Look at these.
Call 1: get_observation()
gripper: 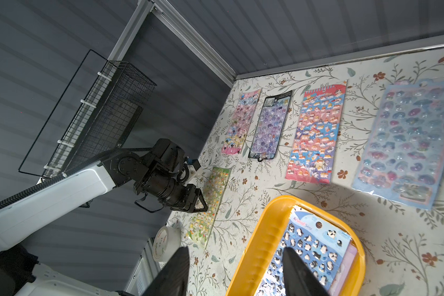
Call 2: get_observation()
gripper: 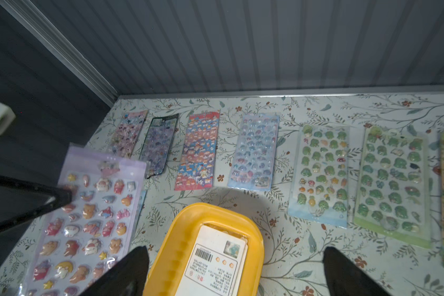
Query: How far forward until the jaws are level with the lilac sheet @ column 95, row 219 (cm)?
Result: 10.8 centimetres
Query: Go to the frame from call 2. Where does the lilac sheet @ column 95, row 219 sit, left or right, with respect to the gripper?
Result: left
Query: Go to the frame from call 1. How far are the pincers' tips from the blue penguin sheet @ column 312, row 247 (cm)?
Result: 24.8 centimetres
